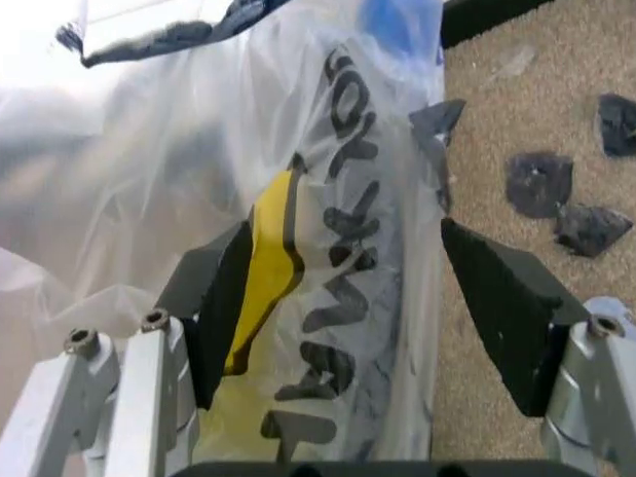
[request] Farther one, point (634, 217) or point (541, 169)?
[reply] Measured from the camera, the farther of point (634, 217) and point (541, 169) is point (541, 169).
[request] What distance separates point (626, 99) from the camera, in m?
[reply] The depth of point (626, 99) is 0.336 m.
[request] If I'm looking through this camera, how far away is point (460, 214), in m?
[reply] From the viewpoint of this photo, point (460, 214) is 0.375 m away.
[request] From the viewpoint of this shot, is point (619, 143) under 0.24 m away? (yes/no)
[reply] no
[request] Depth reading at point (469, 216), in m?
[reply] The camera sees point (469, 216) at a depth of 0.370 m.
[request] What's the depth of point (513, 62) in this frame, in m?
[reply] The picture puts point (513, 62) at a depth of 0.413 m.
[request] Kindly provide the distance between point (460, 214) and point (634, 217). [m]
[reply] In the real scene, point (460, 214) and point (634, 217) are separated by 0.146 m, point to point.
